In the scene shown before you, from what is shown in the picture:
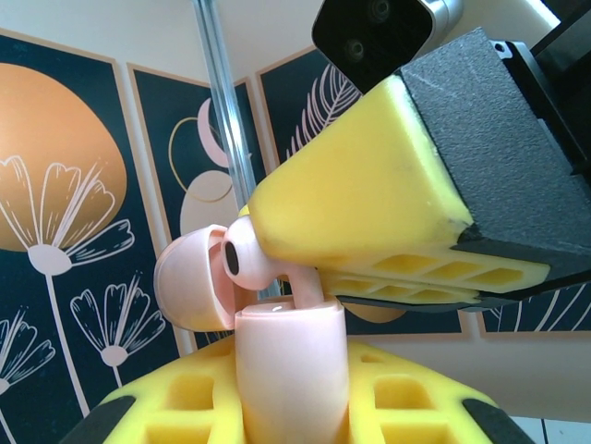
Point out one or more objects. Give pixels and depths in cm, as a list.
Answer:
- pink stemmed earbud (242, 258): 7.0 cm
- charging case (291, 371): 5.7 cm

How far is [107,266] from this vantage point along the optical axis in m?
0.567

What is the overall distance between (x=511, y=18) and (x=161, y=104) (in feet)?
2.308

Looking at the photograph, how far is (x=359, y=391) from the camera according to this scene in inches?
2.48

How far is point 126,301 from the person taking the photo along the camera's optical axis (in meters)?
0.583

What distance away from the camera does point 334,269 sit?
0.255ft

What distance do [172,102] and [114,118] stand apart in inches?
5.97

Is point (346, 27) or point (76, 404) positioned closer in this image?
point (346, 27)

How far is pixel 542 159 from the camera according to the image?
7.1 cm

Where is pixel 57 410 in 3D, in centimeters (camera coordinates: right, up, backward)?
(-31.0, -24.4, -47.5)

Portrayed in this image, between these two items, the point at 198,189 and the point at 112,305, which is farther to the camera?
the point at 198,189

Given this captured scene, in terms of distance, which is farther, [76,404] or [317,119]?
[317,119]

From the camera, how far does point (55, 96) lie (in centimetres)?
54.3

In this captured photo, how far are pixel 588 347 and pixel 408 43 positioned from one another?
0.689 metres

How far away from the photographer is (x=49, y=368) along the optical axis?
0.475 m

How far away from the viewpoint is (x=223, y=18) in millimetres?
858

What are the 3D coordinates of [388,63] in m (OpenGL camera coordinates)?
(0.036, 0.061, -0.138)

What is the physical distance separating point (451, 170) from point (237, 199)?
32.25 inches
